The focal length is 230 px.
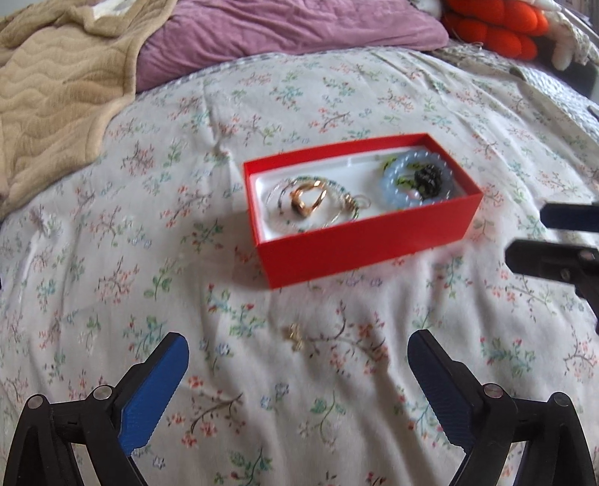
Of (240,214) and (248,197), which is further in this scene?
(240,214)

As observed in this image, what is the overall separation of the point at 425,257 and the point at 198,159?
0.29 meters

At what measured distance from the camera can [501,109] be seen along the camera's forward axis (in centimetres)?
33.4

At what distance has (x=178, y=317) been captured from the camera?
0.647 feet

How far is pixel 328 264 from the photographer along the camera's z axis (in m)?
0.20

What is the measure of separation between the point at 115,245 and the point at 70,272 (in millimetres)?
88

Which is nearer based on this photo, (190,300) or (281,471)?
(281,471)

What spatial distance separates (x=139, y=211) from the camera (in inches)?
10.73

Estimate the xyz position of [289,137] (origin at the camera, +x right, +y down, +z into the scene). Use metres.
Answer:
(-0.013, -0.143, 0.325)

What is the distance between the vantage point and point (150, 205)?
275 mm

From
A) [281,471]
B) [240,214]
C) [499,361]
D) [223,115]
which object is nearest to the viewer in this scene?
[281,471]

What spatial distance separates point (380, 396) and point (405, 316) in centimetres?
6.1

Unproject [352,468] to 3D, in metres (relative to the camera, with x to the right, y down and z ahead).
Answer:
(0.033, 0.136, 0.129)

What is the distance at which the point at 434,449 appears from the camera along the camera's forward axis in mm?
127

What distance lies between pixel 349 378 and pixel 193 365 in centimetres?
11.0

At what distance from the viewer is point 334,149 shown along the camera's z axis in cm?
23.0

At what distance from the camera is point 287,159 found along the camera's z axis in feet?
0.75
